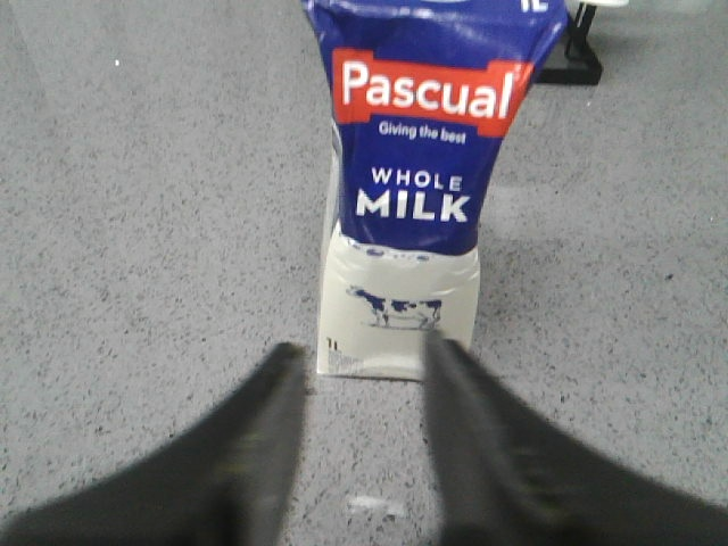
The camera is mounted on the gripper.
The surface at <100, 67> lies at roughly 0.494 m from the camera.
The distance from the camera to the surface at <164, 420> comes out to 0.266 m.
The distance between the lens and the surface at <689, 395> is 0.288 m.
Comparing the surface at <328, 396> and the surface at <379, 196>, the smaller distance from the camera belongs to the surface at <379, 196>.
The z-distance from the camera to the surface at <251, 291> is 0.323 m.
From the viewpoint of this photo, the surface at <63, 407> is 0.269 m away.
